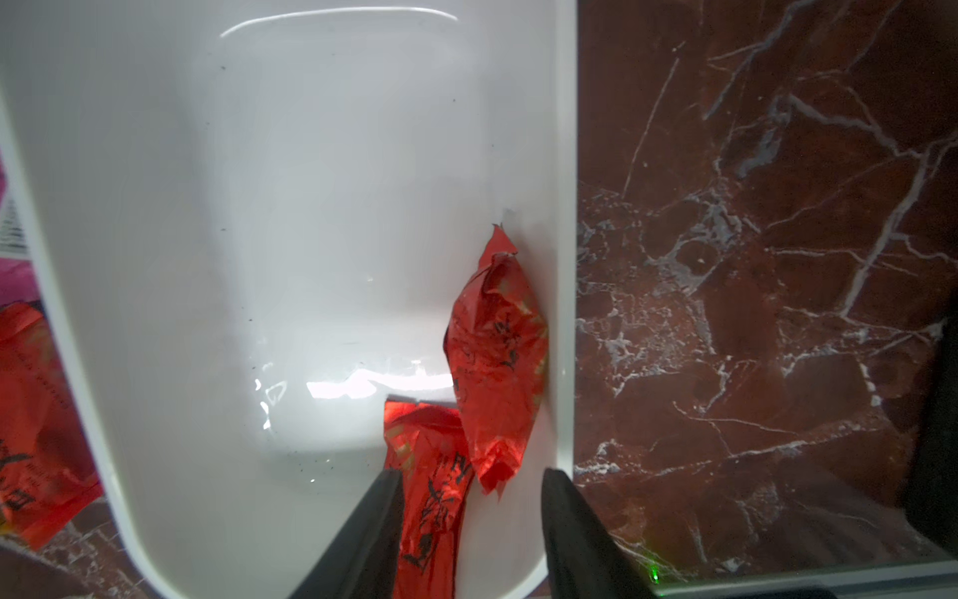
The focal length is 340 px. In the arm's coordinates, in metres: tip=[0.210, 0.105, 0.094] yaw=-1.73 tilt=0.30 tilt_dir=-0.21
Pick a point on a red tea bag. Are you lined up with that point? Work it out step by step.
Red tea bag: pixel (497, 333)
Spot straight below the gripper: (471, 417)
Gap right in the picture ≈ 0.010 m
Gap up in the picture ≈ 0.033 m
Picture right, in the arm's axes = (cos(yaw), sin(yaw)) = (cos(-1.73), sin(-1.73)) = (-0.159, -0.987)
Picture up, in the arm's axes = (-sin(yaw), cos(yaw)) = (0.987, -0.159)
Move = gap right × picture right + gap up × picture up = 0.010 × (-0.159, -0.987) + 0.033 × (0.987, -0.159) = (0.031, -0.015) m
Target = tip + move = (0.210, 0.105) + (0.031, -0.015) = (0.241, 0.090) m
Length of the move = √(0.031² + (-0.015)²) = 0.034 m
Lined up (within 0.02 m)? 0.034 ≥ 0.02, so no
